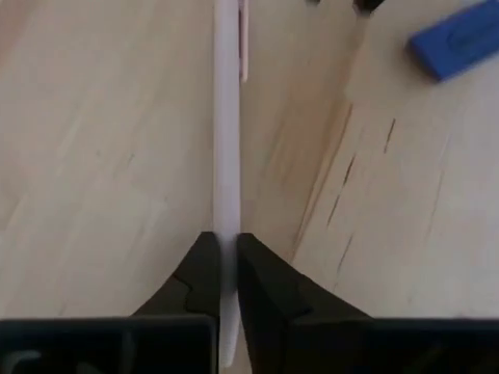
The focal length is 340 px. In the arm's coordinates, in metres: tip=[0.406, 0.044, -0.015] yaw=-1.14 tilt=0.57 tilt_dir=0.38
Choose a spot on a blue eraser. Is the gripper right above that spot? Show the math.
Blue eraser: pixel (484, 29)
Spot straight below the gripper: (234, 247)
Error right in the picture ≈ 0.085 m
Error up in the picture ≈ 0.072 m
Picture right, in the arm's axes = (cos(yaw), sin(yaw)) = (cos(-1.14), sin(-1.14)) = (0.418, -0.909)
Picture up, in the arm's axes = (-sin(yaw), cos(yaw)) = (0.909, 0.418)
Move = error right * picture right + error up * picture up = 0.085 * (0.418, -0.909) + 0.072 * (0.909, 0.418) = (0.101, -0.047) m
New position = tip + move = (0.406, 0.044) + (0.101, -0.047) = (0.507, -0.003) m
Length of the move = sqrt(0.101^2 + (-0.047)^2) = 0.111 m
Lined up (within 0.02 m)? 0.111 >= 0.02, so no
